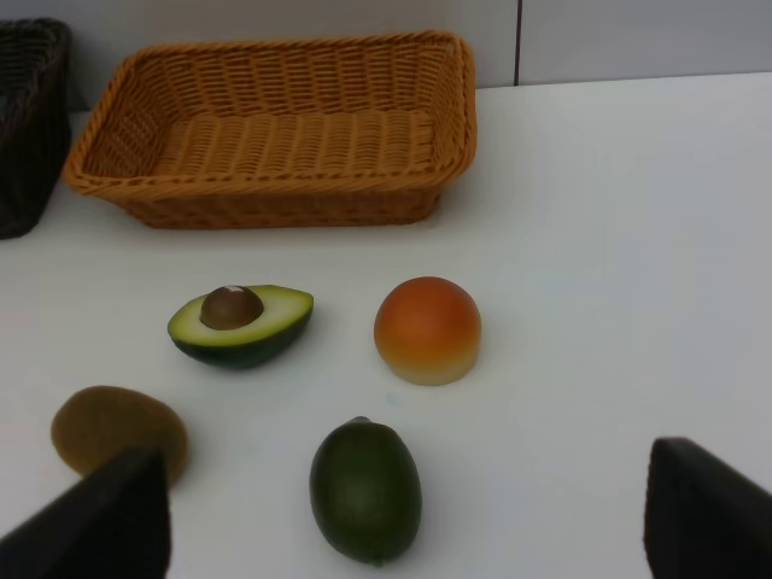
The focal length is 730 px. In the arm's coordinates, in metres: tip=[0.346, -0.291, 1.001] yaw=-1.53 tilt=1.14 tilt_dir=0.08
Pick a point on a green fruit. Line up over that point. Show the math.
Green fruit: at (367, 489)
Going straight down, the gripper lands: below the picture
Error right in the picture: about -0.026 m
Error up in the picture: about 0.108 m
Picture right, in the arm's axes = (cos(yaw), sin(yaw)) = (cos(-1.53), sin(-1.53)) = (0.041, -0.999)
Picture up, in the arm's axes = (-sin(yaw), cos(yaw)) = (0.999, 0.041)
Move = error right * picture right + error up * picture up = -0.026 * (0.041, -0.999) + 0.108 * (0.999, 0.041) = (0.107, 0.030) m
Goal = tip + move = (0.346, -0.291) + (0.107, 0.030) = (0.453, -0.261) m
Length of the move = sqrt(0.107^2 + 0.030^2) = 0.111 m
Lined up before the move (within 0.02 m)? 0.111 >= 0.02, so no
